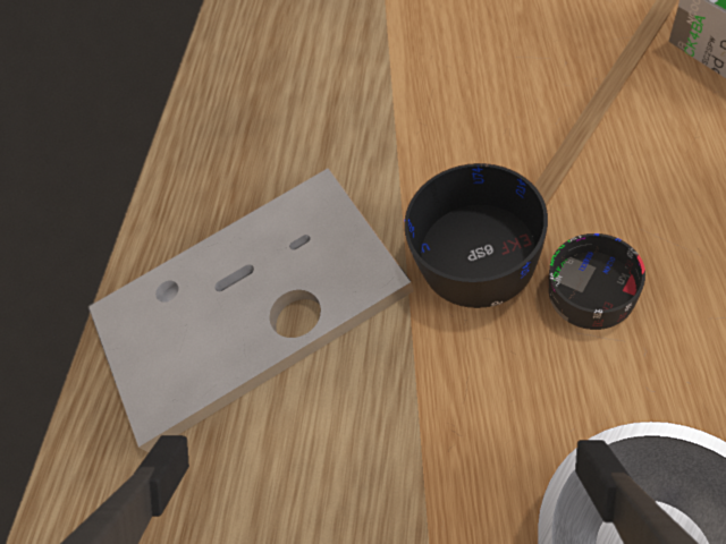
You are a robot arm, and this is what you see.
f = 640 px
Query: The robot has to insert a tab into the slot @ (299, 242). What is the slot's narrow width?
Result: 0.6cm.
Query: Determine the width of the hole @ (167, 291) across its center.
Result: 1.3cm.
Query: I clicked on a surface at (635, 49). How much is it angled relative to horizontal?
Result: 1°.
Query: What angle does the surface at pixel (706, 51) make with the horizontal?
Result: 90°.
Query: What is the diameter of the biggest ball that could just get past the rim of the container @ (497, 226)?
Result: 6.3cm.
